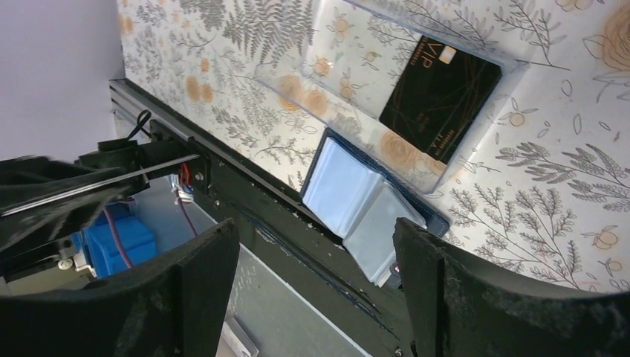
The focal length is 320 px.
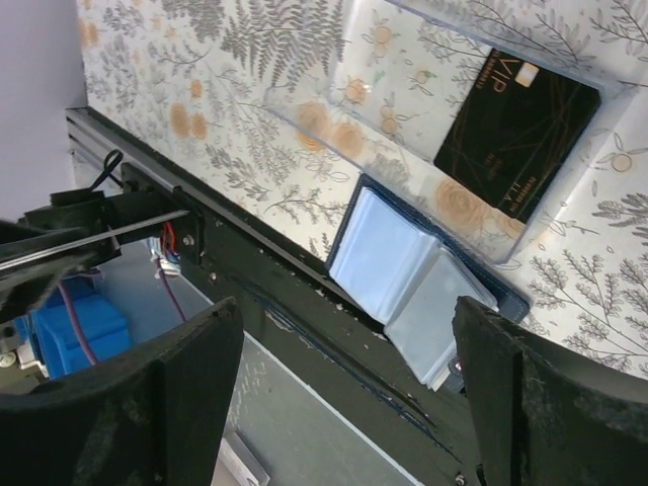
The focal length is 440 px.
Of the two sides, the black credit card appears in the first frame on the right.
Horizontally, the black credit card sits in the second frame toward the right.
